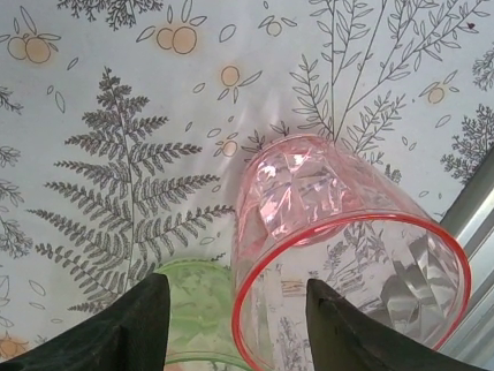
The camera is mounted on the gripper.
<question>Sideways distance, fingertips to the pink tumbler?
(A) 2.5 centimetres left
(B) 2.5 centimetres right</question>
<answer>(B)</answer>
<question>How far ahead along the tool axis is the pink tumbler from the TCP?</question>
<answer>1.0 centimetres.</answer>
